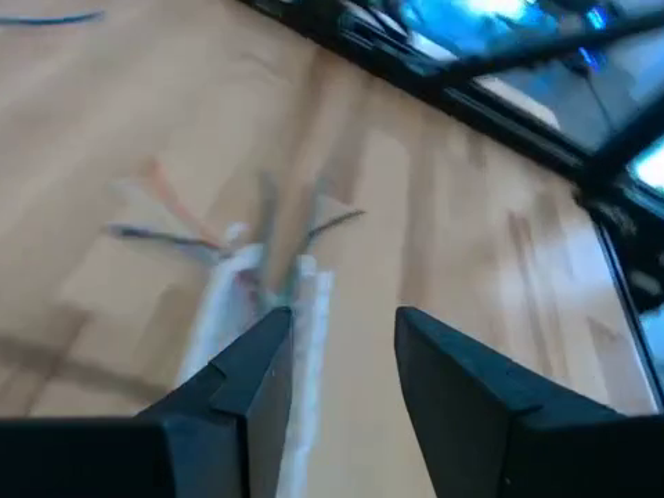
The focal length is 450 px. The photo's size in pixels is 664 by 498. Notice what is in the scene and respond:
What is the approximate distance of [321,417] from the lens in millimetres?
225

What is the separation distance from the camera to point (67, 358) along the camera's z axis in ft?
0.617

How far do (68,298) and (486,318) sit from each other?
26.4 cm

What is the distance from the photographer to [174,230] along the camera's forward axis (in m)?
0.253

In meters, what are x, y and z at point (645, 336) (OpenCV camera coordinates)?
(0.274, 0.077, 0.402)

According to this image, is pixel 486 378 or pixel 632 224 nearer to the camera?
pixel 486 378

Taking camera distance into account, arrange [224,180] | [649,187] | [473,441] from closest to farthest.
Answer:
[473,441] → [224,180] → [649,187]

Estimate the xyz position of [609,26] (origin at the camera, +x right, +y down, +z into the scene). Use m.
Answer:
(0.253, -0.203, 0.421)

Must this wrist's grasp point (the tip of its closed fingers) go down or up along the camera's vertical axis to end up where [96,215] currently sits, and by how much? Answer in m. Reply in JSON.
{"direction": "up", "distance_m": 0.038}

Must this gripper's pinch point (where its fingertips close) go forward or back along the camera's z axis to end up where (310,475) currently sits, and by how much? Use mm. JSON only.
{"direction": "forward", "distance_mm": 96}

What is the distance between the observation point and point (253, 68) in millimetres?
389

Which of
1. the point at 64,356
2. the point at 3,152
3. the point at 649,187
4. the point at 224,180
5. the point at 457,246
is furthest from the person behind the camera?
the point at 649,187

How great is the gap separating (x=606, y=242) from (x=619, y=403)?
20.4 cm

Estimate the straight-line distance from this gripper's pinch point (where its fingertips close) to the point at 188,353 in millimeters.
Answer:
132

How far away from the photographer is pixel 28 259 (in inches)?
8.09

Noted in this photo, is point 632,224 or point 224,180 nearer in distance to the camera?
point 224,180

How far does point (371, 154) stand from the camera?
0.388 meters

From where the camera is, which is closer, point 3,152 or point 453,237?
point 3,152

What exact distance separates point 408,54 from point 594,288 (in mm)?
295

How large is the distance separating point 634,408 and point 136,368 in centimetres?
34.5

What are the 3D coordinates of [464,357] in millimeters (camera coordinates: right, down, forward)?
(23, 19, 78)

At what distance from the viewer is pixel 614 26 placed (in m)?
0.419

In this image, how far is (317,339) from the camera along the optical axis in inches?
9.91

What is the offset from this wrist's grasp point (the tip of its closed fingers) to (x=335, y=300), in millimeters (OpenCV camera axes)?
(-3, 12, 164)

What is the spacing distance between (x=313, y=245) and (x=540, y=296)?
0.656 feet

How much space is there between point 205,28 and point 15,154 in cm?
22.3

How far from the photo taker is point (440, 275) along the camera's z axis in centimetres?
33.1
